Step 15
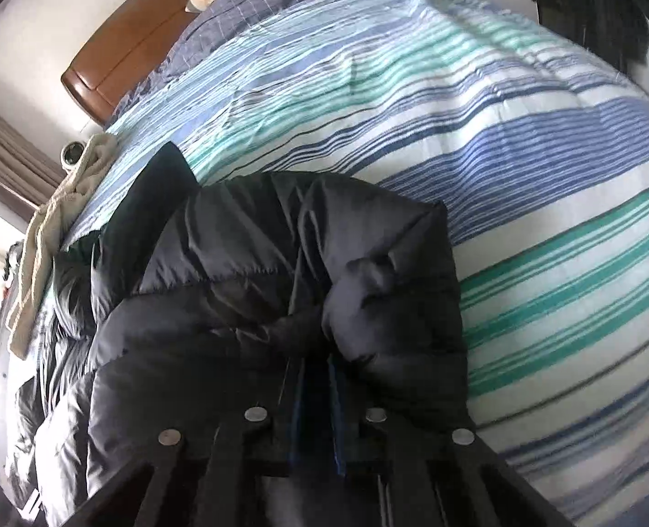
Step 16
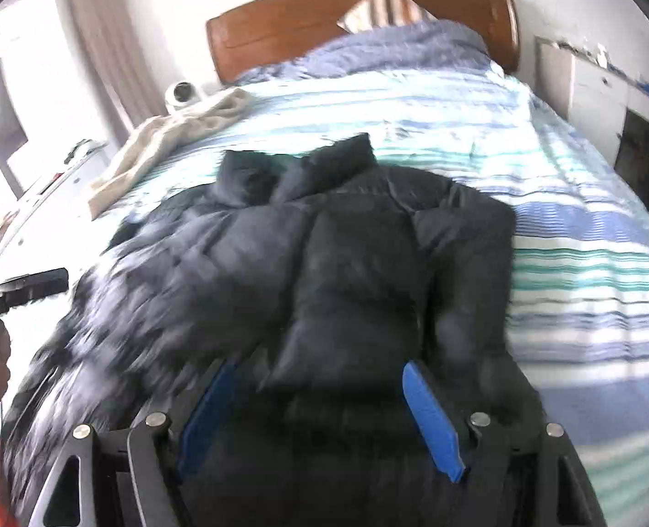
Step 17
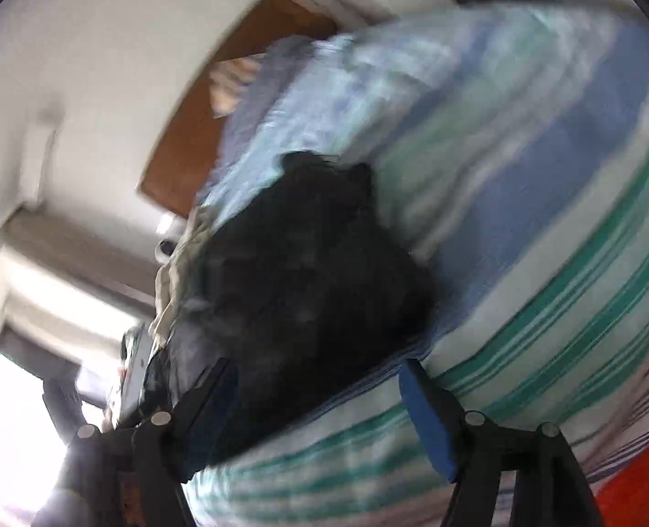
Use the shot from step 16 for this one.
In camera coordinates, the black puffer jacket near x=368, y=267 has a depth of 185 millimetres.
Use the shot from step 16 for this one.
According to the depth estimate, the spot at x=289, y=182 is 310 millimetres from the camera.
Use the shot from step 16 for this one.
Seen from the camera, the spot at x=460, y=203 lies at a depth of 239 millimetres.
